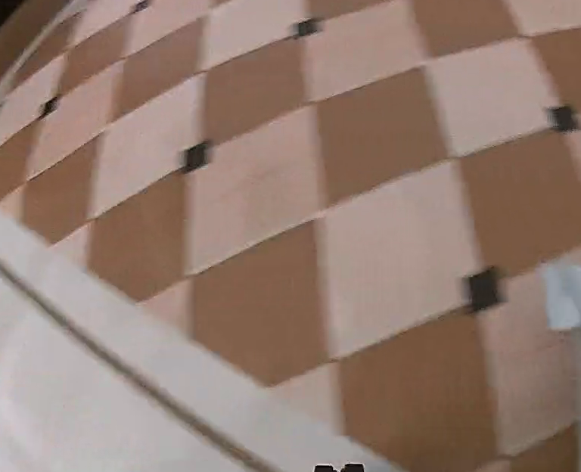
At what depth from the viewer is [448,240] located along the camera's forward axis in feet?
0.536

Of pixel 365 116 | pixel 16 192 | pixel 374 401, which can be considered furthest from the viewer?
pixel 16 192

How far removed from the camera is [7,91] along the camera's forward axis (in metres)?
0.298

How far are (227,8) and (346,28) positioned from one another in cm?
8.3

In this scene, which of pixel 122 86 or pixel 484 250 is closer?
pixel 484 250

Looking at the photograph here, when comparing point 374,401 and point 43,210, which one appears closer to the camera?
point 374,401

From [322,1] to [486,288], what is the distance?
0.197 m

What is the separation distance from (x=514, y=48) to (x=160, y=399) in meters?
0.231

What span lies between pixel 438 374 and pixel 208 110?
0.168 m

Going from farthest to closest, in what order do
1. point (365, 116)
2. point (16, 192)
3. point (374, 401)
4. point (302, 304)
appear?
point (16, 192)
point (365, 116)
point (302, 304)
point (374, 401)

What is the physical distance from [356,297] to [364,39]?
0.471 ft

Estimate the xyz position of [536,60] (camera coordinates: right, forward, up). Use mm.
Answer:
(115, 195, 94)

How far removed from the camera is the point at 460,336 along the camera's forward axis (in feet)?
0.479

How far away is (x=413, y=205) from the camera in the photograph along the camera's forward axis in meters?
0.174

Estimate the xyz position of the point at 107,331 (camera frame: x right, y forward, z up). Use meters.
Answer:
(-0.080, 0.187, -0.038)

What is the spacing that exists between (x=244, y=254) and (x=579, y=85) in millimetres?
174

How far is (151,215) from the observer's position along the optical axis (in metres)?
0.207

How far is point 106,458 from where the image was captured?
0.534ft

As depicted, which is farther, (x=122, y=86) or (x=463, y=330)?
(x=122, y=86)

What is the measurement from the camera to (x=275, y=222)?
0.621 feet

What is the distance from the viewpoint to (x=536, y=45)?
0.199 metres

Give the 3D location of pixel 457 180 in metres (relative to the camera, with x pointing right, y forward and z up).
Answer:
(0.065, 0.174, 0.024)

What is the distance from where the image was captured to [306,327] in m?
0.166
